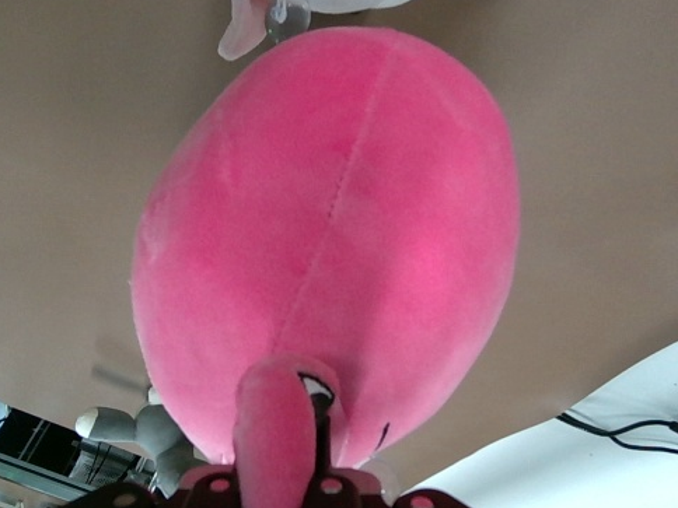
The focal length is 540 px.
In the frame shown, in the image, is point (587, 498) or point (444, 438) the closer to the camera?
point (444, 438)

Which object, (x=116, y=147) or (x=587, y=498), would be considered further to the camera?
(x=587, y=498)

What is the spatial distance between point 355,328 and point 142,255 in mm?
81

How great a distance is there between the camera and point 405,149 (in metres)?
0.175

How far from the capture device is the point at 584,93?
0.410m

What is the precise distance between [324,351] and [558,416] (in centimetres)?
69.7

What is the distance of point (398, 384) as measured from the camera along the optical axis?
17.0 cm

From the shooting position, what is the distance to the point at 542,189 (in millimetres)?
480

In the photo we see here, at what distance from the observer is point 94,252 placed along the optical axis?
26.33 inches

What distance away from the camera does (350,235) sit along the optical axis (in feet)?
0.551

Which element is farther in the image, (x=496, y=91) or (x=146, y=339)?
(x=496, y=91)

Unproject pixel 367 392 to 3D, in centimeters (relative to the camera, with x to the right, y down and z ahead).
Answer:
(0.9, 4.2, 16.3)

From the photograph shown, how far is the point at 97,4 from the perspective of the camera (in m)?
0.425

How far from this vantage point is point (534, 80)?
409 millimetres

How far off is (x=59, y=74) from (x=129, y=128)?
73mm

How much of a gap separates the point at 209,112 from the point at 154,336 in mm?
83

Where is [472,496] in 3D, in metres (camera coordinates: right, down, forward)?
(0.250, 0.454, 1.010)

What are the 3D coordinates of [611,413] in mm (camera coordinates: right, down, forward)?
(369, 217, 737)

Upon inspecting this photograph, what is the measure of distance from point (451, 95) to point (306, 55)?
0.169ft

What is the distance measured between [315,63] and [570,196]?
0.364 meters

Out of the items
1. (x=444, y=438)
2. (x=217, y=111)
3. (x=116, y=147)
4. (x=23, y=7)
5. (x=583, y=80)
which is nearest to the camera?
(x=217, y=111)

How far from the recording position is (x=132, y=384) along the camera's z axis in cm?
92.9

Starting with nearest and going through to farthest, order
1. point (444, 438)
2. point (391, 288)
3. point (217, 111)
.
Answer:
1. point (391, 288)
2. point (217, 111)
3. point (444, 438)
